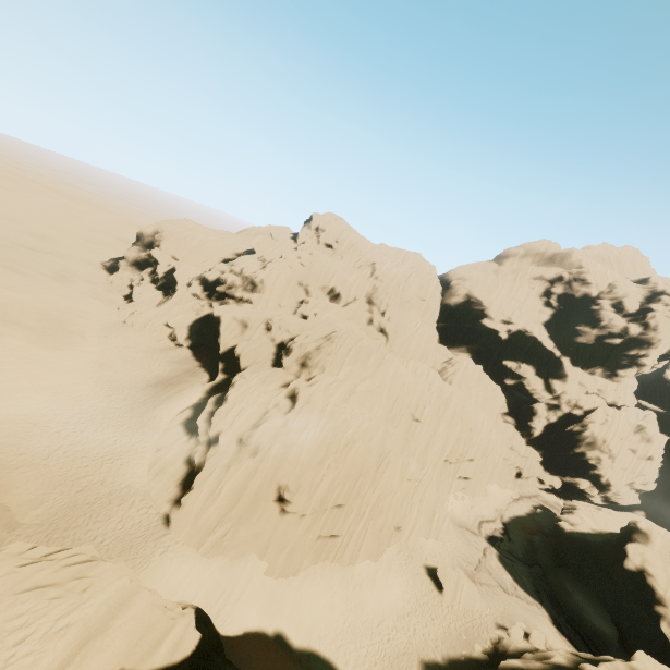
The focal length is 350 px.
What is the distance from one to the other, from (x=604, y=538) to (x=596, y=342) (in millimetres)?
32671

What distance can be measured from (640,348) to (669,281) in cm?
1446

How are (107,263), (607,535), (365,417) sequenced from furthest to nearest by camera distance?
(107,263), (607,535), (365,417)

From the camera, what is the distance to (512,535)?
42.8 meters

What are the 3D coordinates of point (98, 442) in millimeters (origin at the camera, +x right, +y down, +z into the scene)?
(-18469, 8427, 27197)

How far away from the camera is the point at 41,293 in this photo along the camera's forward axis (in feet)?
143

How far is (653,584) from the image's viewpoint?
97.4ft

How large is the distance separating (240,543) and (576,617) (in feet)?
108

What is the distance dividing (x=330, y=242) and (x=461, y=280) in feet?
89.4

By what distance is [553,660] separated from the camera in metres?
23.4

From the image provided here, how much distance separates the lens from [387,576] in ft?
95.7

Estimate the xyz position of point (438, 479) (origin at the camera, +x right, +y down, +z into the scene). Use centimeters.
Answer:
(1286, 1800, 4315)

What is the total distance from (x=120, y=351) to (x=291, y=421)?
84.8 ft

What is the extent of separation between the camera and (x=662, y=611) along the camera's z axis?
28.9 metres

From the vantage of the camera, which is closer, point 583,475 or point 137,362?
point 137,362

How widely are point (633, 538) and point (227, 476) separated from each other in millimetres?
38032

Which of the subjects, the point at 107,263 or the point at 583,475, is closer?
the point at 583,475

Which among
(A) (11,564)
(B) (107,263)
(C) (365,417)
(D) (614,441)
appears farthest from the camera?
(B) (107,263)

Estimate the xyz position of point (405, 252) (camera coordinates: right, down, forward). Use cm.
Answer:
(1391, -1626, 6861)

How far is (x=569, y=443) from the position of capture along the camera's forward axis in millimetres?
55495

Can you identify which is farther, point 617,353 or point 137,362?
point 617,353

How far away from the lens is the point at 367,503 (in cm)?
2920

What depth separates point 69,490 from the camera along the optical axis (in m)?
23.1
